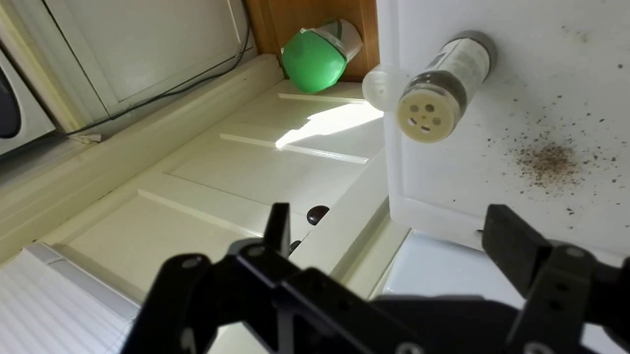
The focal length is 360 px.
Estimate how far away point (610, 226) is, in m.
0.32
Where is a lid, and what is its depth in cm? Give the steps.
Location: (313, 62)
Edge pixels: (289, 42), (334, 83)
Apparent size = sqrt((334 - 289)^2 + (83 - 42)^2) = 61 px
Real size: about 23.4 cm
Distance = focal length * real size / apparent size = 360 * 23.4 / 61 = 138.1 cm
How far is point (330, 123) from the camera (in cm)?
133.5
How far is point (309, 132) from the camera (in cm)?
130.3
